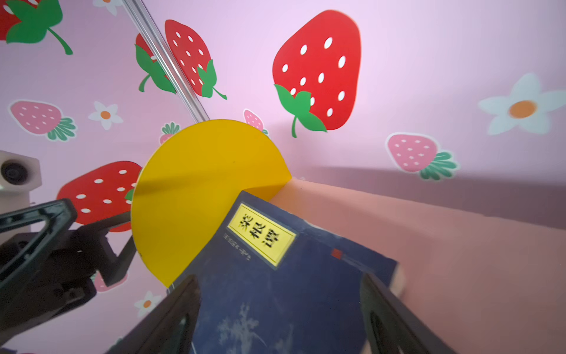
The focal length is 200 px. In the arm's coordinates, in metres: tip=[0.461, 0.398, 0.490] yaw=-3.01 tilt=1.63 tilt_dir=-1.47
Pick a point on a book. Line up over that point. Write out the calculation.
Book: at (278, 272)
Going straight down, the gripper lands at: (316, 352)
Offset right in the image ≈ -0.019 m
Offset up in the image ≈ 0.052 m
Image right, in the arm's axes = (cos(yaw), sin(yaw)) = (cos(-3.01), sin(-3.01)) = (-0.991, -0.131)
Image up, in the arm's axes = (-sin(yaw), cos(yaw)) = (0.131, -0.991)
Move = offset right × image right + offset up × image up = -0.019 × (-0.991, -0.131) + 0.052 × (0.131, -0.991) = (0.026, -0.049) m
New position = tip + move = (0.461, 0.398) + (0.026, -0.049) = (0.487, 0.349) m
Distance to move = √(0.026² + (-0.049)²) = 0.055 m
Lined up already (within 0.02 m)? 0.055 ≥ 0.02, so no
